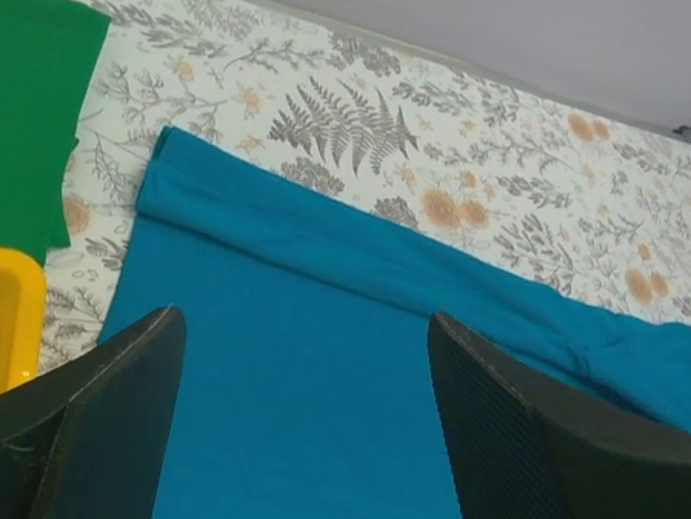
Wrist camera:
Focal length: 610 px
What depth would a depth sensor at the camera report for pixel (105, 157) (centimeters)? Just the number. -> 39.6
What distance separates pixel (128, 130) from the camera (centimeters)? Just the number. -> 41.4
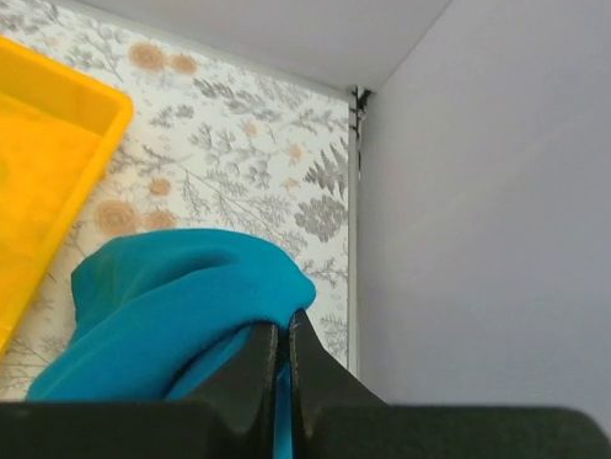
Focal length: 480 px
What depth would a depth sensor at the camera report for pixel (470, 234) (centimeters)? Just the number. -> 42.2
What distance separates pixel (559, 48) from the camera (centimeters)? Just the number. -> 38.3
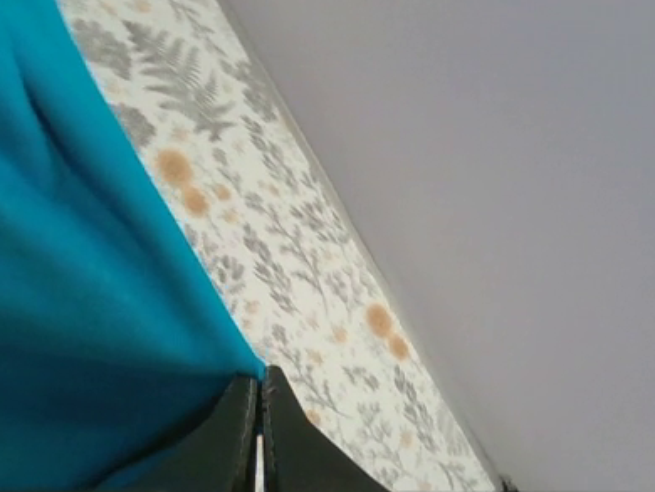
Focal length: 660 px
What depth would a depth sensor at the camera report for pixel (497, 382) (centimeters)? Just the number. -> 78.3
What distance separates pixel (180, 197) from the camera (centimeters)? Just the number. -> 65.5
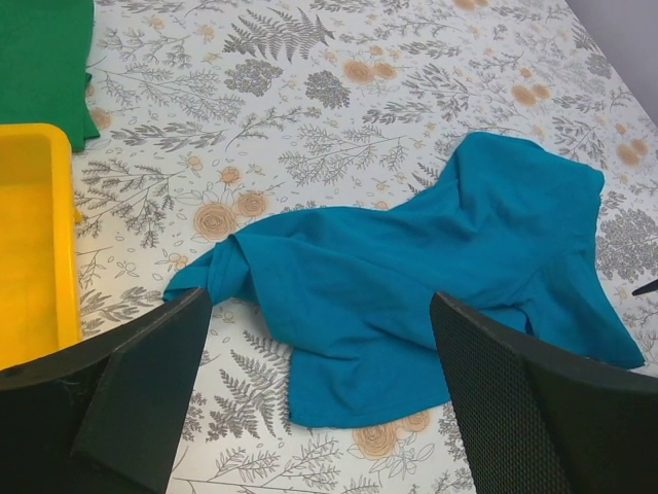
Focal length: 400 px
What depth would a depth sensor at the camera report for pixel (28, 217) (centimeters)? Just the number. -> 33.7
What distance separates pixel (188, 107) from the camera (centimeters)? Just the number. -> 43.2
